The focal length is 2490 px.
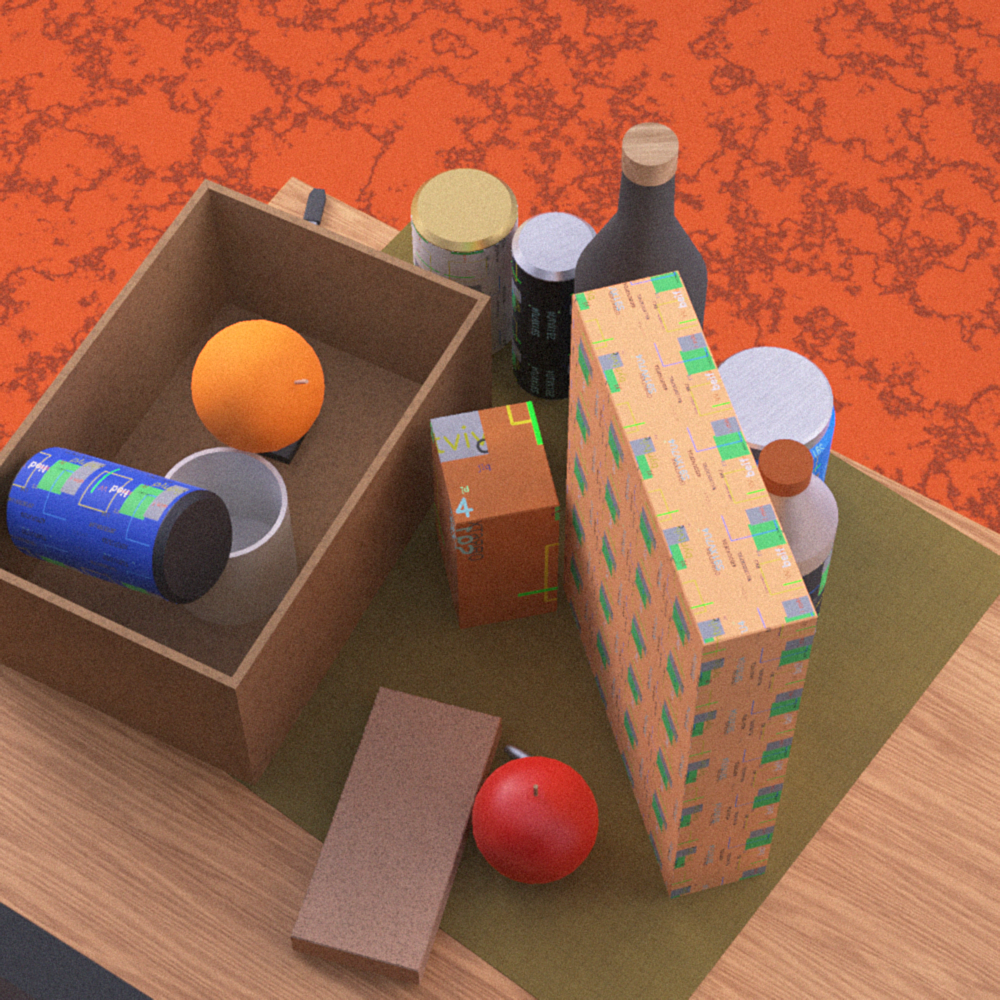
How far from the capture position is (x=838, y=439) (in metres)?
2.702

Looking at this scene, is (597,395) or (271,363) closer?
(597,395)

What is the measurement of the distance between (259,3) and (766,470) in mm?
1839

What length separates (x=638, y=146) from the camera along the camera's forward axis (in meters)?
1.325

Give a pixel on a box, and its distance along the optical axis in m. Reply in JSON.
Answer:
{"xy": [680, 583], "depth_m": 1.186}

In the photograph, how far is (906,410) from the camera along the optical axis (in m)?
2.722

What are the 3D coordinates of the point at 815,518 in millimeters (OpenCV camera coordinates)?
(176, 10, 1390)

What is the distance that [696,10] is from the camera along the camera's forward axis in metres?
3.040

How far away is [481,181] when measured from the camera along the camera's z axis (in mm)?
1544

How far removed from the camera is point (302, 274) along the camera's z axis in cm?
157.1

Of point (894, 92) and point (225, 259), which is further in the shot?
point (894, 92)

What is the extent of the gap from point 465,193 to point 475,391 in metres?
0.122

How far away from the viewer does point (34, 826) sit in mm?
1446

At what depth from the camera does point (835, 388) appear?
2738 millimetres

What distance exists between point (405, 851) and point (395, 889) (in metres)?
0.024

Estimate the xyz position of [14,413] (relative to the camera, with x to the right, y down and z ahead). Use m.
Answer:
(-0.531, -0.095, 2.726)

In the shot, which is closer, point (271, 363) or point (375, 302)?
point (271, 363)

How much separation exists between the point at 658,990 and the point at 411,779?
0.185m
